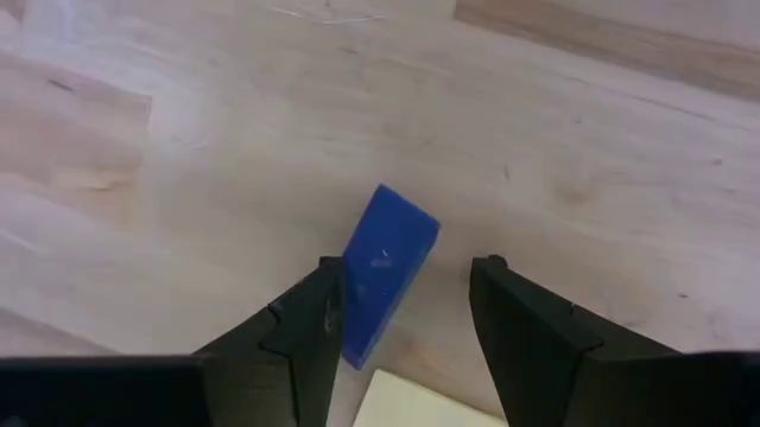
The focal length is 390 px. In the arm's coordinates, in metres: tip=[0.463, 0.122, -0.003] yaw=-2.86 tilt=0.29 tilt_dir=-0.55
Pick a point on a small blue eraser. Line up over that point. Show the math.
Small blue eraser: pixel (386, 267)
Where the gripper would land: (415, 276)
Gap right in the image: about -0.007 m
Gap up in the image: about 0.003 m
Image right, in the arm's axes = (cos(yaw), sin(yaw)) = (cos(-2.86), sin(-2.86)) = (-0.961, -0.278)
Image up, in the arm's axes = (-sin(yaw), cos(yaw)) = (0.278, -0.961)
Move = gap right * image right + gap up * image up = -0.007 * (-0.961, -0.278) + 0.003 * (0.278, -0.961) = (0.008, -0.001) m
Goal = tip + move = (0.463, 0.122) + (0.008, -0.001) = (0.471, 0.121) m
Distance to move = sqrt(0.008^2 + (-0.001)^2) = 0.008 m
Lined up before the move (within 0.02 m)? 0.008 < 0.02, so yes
